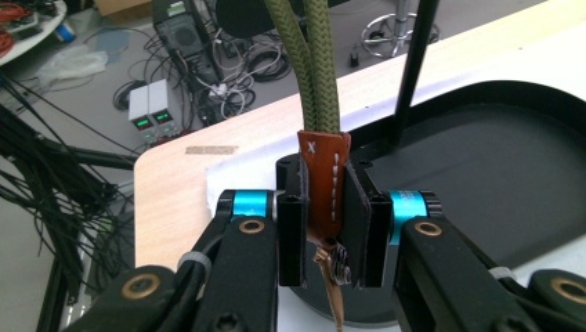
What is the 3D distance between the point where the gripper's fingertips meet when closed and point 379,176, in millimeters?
178

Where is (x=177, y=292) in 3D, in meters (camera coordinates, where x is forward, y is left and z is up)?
(0.053, 0.020, -0.023)

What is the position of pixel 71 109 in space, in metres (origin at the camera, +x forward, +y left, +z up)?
(1.795, 1.334, 0.334)

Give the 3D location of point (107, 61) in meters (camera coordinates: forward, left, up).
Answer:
(2.034, 1.264, 0.710)

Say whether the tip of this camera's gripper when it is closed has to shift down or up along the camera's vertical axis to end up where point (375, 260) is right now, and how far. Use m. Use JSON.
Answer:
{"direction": "down", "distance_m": 0.018}

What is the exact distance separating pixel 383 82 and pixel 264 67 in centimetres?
136.9

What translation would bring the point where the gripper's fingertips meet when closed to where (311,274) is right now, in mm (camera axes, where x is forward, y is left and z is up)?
(123, -5, -79)

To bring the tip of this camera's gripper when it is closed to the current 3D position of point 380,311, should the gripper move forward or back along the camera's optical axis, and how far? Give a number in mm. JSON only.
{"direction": "forward", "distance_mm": 97}

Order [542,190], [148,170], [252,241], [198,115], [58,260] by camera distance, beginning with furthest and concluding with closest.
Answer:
[198,115] > [58,260] > [148,170] > [542,190] > [252,241]

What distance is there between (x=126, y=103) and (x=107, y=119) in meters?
0.14

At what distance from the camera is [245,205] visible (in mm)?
84

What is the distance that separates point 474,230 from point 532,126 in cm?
12.5

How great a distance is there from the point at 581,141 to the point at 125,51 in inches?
96.62

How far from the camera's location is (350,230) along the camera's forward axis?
88mm

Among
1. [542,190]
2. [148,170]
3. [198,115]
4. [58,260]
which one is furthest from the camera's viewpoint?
[198,115]

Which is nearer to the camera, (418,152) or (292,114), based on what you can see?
(418,152)

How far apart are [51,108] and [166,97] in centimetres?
101.3

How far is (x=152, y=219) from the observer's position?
1.047 ft

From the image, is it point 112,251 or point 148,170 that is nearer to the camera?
point 148,170

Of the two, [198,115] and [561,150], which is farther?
[198,115]

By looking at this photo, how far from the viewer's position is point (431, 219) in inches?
2.84

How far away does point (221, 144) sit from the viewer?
36.7cm

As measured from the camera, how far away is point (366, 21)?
1751 millimetres

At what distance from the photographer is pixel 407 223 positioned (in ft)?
0.23

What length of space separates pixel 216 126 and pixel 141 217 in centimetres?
14.1

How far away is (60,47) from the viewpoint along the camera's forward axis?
2188mm

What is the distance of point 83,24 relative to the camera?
2.34 meters
